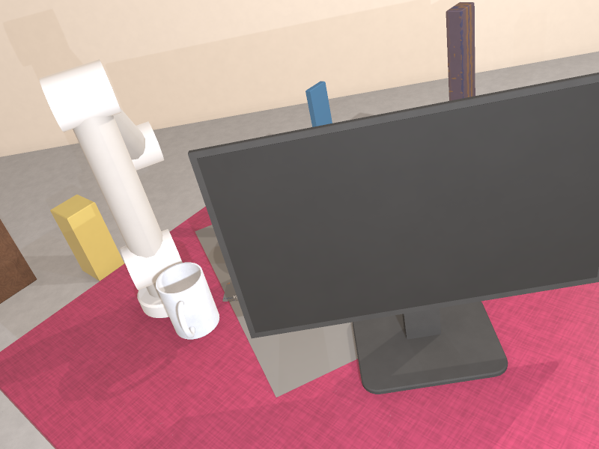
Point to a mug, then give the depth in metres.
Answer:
(189, 301), 0.958 metres

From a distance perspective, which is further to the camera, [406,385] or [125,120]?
[125,120]

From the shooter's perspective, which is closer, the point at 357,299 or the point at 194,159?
the point at 194,159

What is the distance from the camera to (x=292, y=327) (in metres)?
0.858

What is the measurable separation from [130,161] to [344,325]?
1.504 feet

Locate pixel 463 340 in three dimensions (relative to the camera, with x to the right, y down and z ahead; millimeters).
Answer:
(258, 182, 873)

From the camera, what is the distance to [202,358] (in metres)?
0.964

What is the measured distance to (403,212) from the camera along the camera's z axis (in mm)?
743

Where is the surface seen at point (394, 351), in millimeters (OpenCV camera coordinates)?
(150, 201, 882)

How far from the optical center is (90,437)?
872mm

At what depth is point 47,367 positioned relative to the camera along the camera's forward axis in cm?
101.7

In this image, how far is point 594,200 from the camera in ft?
2.438

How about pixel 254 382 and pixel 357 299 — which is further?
pixel 254 382

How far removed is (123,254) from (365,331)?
45.2 centimetres

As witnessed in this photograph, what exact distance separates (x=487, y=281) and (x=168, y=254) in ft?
1.815

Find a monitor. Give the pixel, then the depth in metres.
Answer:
[412, 224], 0.755 metres

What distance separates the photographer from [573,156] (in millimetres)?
703

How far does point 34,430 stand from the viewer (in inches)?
83.43

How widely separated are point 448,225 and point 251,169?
27.9 cm
